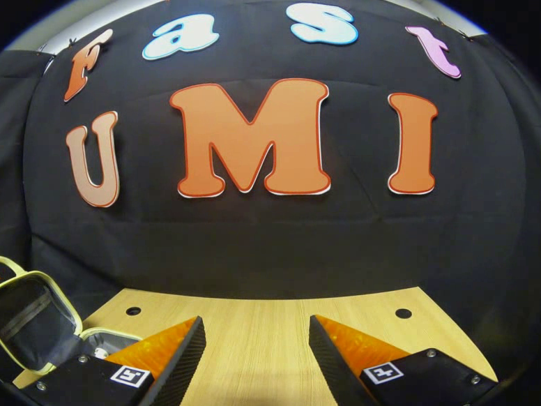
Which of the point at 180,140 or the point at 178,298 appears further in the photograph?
the point at 178,298

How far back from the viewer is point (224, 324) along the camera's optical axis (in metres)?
0.521

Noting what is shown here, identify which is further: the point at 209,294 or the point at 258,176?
the point at 209,294

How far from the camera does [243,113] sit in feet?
1.562

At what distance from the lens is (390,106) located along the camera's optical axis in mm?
459

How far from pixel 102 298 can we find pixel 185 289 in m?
0.364

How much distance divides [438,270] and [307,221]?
20.93 inches

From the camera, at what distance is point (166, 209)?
0.548 m

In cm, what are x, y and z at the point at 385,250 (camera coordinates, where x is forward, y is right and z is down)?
(56.6, 33.2, 14.4)

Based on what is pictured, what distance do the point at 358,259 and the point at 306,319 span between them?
9.45 inches

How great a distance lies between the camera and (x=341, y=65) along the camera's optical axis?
440 millimetres

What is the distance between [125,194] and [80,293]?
0.579m

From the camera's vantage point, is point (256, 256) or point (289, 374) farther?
point (256, 256)

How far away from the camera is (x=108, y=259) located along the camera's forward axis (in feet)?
1.964

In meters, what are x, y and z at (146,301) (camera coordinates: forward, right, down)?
(0.599, -0.417, 0.369)

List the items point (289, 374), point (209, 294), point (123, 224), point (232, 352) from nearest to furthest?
point (289, 374), point (232, 352), point (123, 224), point (209, 294)

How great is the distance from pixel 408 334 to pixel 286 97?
28.92 inches

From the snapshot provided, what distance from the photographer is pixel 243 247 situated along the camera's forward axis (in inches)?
22.58

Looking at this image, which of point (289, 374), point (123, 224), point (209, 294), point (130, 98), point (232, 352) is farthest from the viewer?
point (209, 294)

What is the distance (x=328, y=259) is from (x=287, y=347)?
285mm

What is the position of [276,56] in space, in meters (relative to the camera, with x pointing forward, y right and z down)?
(0.441, 0.024, -0.414)

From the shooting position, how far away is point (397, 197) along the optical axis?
51.9cm

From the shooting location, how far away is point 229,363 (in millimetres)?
375
